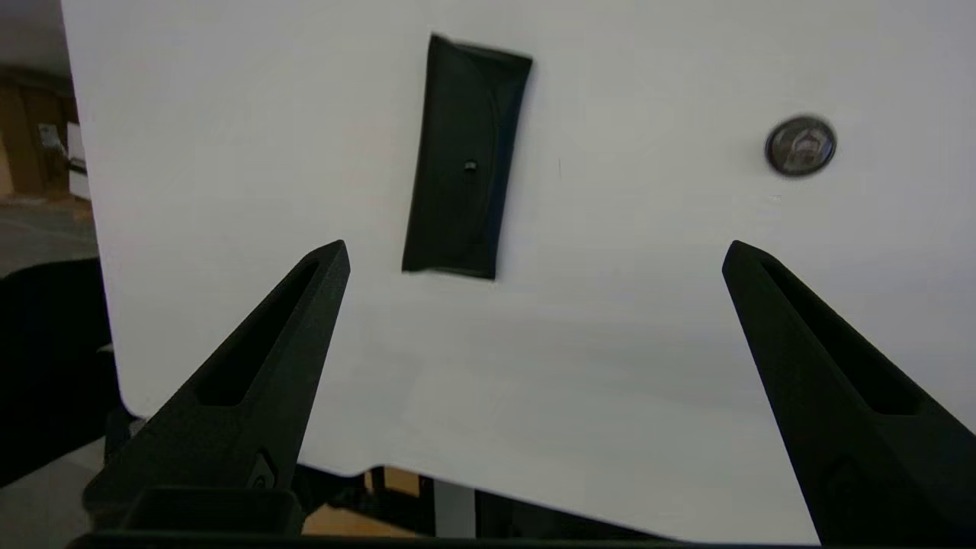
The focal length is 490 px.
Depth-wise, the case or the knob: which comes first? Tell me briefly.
Should be the knob.

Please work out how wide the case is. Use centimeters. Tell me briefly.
Just about 6.7 cm.

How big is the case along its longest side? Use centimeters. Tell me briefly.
It measures roughly 16.6 cm.

